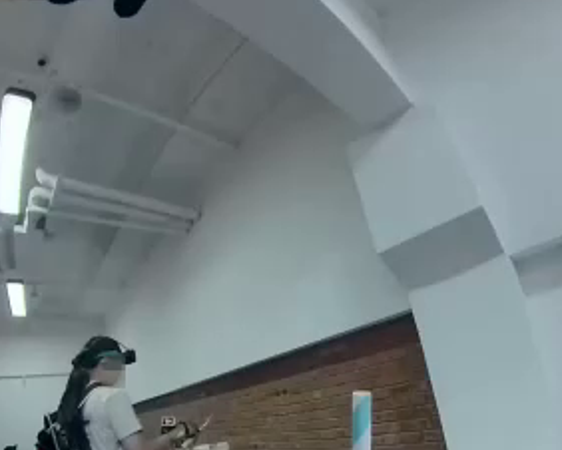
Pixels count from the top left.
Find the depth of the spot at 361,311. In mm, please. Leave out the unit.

1253

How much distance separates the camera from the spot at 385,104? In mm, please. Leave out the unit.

1116

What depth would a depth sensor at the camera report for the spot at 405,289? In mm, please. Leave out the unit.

1062

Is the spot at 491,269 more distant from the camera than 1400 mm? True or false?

False.

